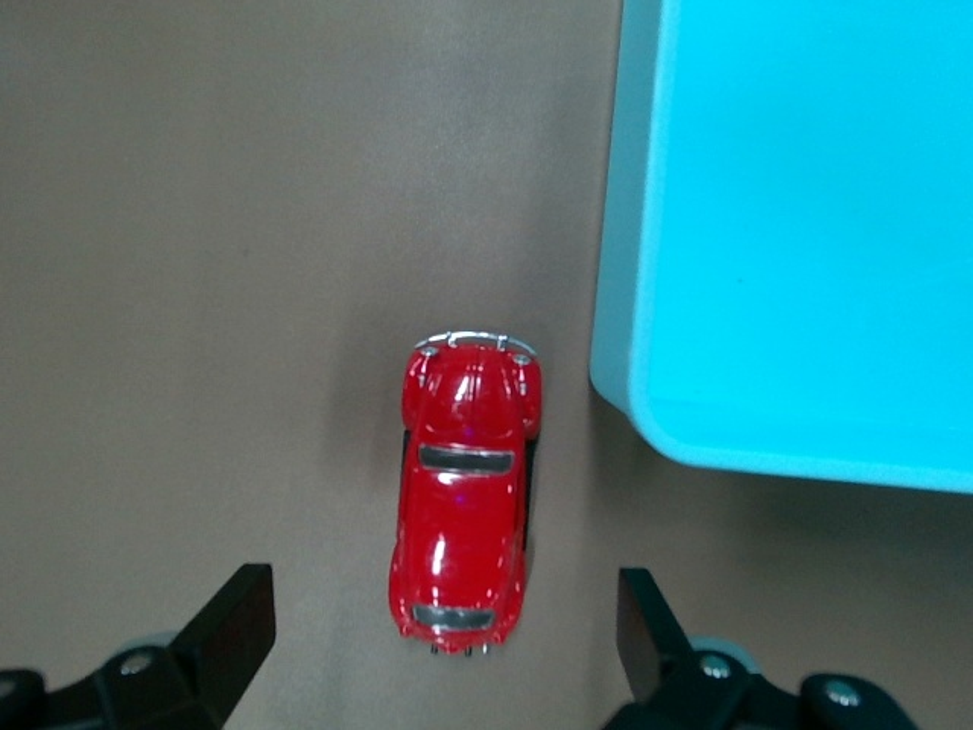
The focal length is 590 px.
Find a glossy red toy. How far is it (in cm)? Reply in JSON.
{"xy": [472, 391], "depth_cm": 19.5}
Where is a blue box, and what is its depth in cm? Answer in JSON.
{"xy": [785, 303], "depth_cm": 21.6}
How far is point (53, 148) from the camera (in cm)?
21.7
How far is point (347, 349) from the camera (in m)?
0.22
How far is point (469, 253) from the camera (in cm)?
21.9
